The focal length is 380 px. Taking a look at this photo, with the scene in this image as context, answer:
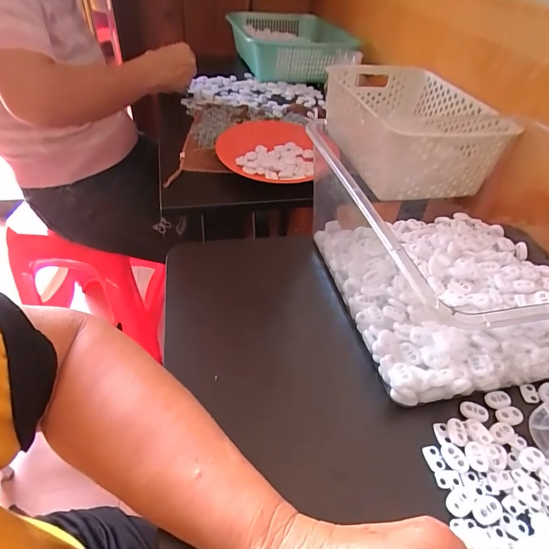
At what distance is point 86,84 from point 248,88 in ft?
1.246

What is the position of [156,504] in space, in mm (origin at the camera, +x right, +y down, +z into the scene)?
(-69, 133, 222)

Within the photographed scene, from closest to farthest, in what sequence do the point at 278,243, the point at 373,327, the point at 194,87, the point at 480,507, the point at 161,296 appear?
the point at 480,507 → the point at 373,327 → the point at 278,243 → the point at 194,87 → the point at 161,296

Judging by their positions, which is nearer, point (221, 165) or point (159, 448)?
point (159, 448)

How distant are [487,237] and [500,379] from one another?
0.240m

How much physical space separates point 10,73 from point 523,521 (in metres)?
0.825

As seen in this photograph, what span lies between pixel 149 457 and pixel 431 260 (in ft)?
1.083

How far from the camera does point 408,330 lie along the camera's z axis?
13.98 inches

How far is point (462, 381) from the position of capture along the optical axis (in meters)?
0.319

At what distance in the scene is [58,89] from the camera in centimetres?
58.2

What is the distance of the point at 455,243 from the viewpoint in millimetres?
438

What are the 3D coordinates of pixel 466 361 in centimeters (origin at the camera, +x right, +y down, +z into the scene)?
(17.1, 7.7, 33.9)

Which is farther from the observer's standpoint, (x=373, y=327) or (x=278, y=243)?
(x=278, y=243)

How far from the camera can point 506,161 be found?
55.7 cm

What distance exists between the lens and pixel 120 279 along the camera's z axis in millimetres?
980

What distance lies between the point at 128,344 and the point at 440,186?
1.625 ft

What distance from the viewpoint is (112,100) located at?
1.974 ft

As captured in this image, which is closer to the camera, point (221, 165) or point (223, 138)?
point (221, 165)

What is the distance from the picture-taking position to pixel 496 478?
0.943 feet

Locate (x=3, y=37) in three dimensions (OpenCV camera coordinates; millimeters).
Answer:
(-393, -345, 555)

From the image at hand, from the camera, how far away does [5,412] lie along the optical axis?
240 millimetres

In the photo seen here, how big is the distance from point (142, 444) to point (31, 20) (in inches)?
23.44

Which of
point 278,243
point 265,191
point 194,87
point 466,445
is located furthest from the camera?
point 194,87
